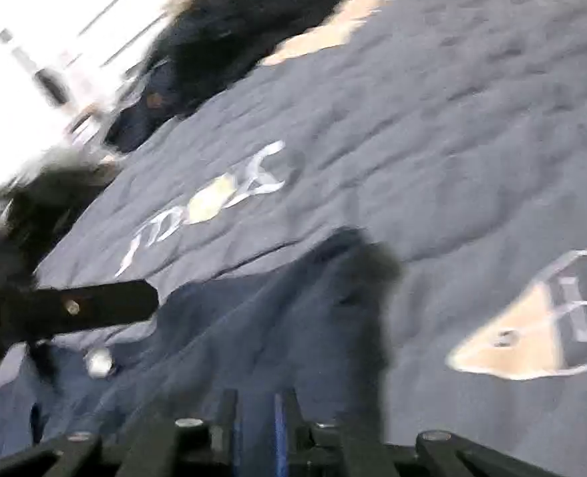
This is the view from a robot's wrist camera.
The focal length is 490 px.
In this picture, how far from the camera is pixel <43, 300>? Report lengths in m. Round it. Just the number. 0.17
In this picture, how far from the camera is the navy garment at <265, 316>? Report lengths in m. Round it. Just the number. 0.26
In this picture, how far from the camera is pixel <310, 296>? Report lengths in m. Round it. Just the number. 0.24
In this picture, how far from the camera is pixel <107, 228>? Report lengths in m. Round it. Just the number. 0.62
In this picture, how far from the camera is pixel <210, 283>? Report lengths in m. Round it. Just the number. 0.34
